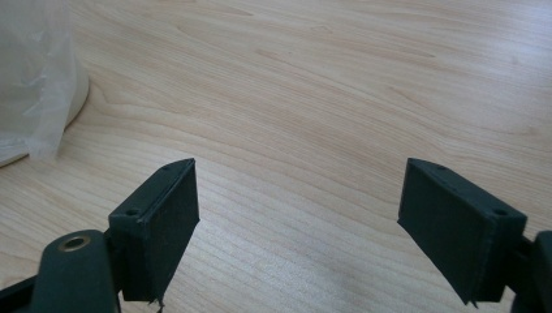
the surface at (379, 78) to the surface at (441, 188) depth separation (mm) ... 144
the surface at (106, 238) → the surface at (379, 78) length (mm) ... 214
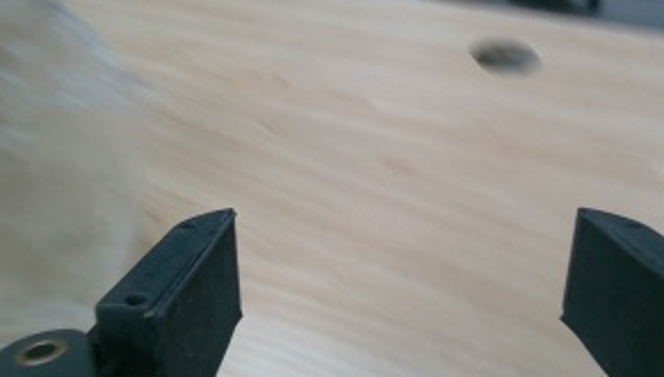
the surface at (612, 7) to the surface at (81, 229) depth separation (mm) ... 1516
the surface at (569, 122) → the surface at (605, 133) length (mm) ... 23
